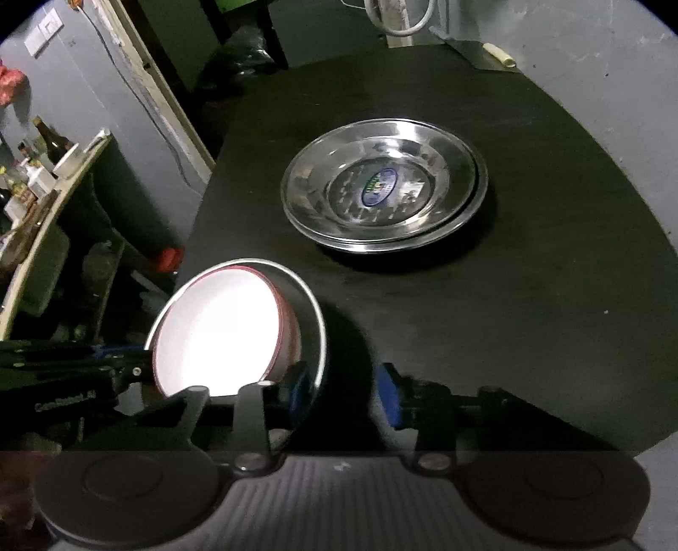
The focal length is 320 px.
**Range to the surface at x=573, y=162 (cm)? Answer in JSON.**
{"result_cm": 23.9}

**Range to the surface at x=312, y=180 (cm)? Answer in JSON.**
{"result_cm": 26.4}

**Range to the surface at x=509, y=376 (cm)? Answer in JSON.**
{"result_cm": 16.7}

